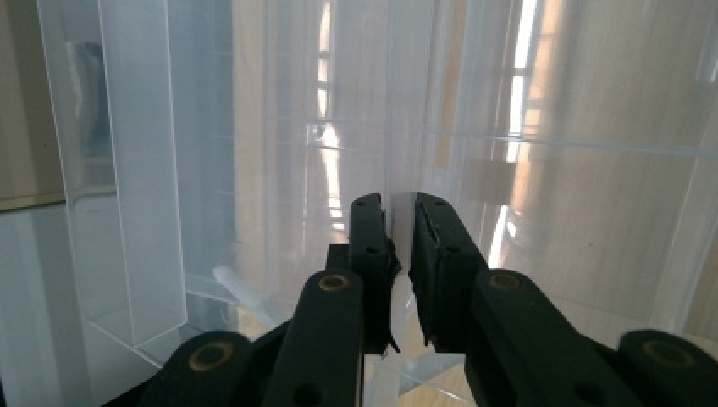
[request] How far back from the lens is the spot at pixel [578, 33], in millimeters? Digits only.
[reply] 220
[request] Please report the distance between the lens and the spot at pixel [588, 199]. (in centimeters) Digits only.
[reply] 23.4
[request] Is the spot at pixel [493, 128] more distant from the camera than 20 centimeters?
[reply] yep
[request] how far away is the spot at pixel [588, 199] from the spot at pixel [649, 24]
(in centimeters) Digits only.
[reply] 10.3
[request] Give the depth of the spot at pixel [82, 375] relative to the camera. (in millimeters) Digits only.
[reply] 1167
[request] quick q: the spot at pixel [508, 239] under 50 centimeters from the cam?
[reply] yep
